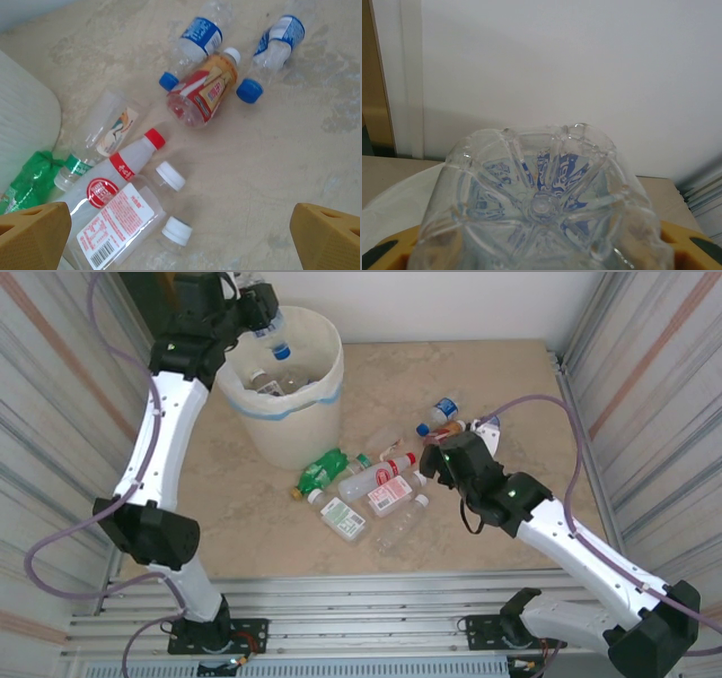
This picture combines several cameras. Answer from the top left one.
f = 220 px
Input: For alignment with the crushed green bottle located at (25, 180), what lateral step should the arm take? Answer in mm. Positive means right.
Output: -227
Input: For alignment with the red cap located at (154, 139), what lateral step should the arm take? Answer in mm. Count right as positive.
Output: -36
Input: For alignment with the red printed label located at (126, 214), what lateral step should the arm take? Answer in mm. Positive means right.
Output: -63
Input: For alignment with the red-and-orange-labelled bottle located at (205, 93), what lateral step should the arm take? Answer in mm. Use signs: + is right.
Output: 30
Input: If the gripper moves 300 millimetres in the direction it points, is it still short of the red-and-orange-labelled bottle located at (205, 93), or not? Reply YES or NO.
Output: NO
Input: How far should the end effector advance along its axis to be level with the red printed label located at (126, 214)? Answer in mm.
Output: 119
Input: If we only count the gripper's forward direction, how far is the red cap located at (154, 139) from the fingertips? Answer in mm.
Output: 201
Input: how far do I still have to push forward to be even with the crushed green bottle located at (25, 180)
Answer in mm.
Output: 185
